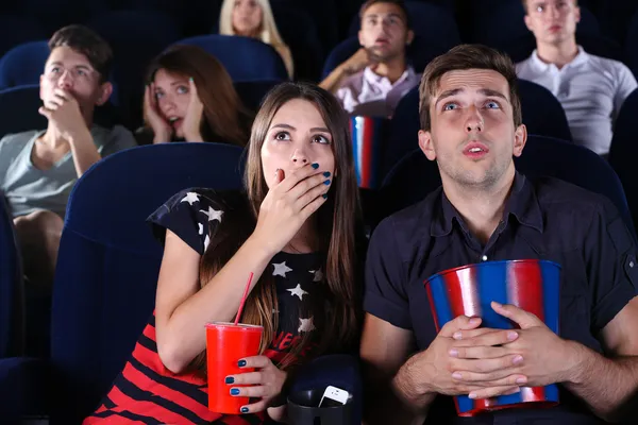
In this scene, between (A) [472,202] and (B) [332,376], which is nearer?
(B) [332,376]

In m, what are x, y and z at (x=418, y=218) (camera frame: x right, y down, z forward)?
(0.14, 0.01, 1.07)

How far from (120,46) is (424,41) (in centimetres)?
107

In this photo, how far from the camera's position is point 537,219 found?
1.02 meters

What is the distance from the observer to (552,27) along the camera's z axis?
83.3 inches

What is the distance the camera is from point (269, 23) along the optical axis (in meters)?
2.79

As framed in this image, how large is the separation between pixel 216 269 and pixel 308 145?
0.70 ft

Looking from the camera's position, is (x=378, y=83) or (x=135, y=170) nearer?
(x=135, y=170)

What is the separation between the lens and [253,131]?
1134 millimetres

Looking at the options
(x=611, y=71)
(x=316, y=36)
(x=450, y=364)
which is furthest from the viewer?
(x=316, y=36)

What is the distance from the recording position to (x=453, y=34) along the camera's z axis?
269 cm

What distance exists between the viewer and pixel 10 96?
1.89 metres

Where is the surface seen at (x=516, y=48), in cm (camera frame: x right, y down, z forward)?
(57, -47, 228)

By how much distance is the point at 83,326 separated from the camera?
1.11m

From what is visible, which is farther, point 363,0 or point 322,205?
point 363,0

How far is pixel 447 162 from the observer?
102 cm

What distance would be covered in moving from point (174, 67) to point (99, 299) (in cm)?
85

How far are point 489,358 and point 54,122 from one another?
1247mm

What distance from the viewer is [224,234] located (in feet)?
3.50

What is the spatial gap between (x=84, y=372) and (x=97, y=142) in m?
0.86

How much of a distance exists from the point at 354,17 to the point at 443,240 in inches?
81.7

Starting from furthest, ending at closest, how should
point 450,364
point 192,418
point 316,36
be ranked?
point 316,36, point 192,418, point 450,364

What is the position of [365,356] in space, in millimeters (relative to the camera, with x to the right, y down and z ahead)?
(61, 190, 1045)
